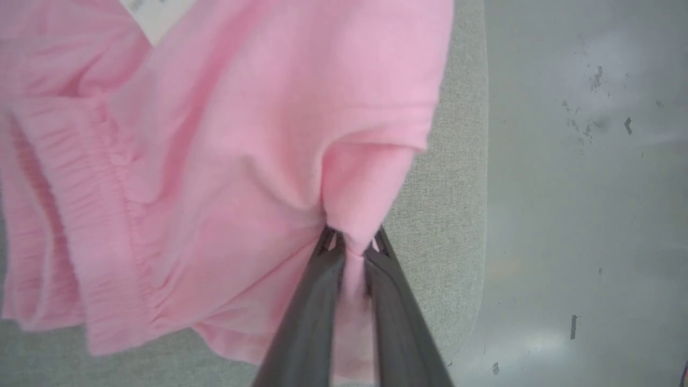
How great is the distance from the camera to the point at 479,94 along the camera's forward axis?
0.677 ft

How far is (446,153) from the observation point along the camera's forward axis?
196 mm

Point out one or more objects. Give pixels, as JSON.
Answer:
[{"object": "garment", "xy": [226, 162]}]

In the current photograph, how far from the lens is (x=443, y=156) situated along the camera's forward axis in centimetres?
19.5

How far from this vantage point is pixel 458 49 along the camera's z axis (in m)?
0.197

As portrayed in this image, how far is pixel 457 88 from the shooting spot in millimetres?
199

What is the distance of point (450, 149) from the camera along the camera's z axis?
0.198 m

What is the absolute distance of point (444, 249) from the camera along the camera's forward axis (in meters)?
0.192

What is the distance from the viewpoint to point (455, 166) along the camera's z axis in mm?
199
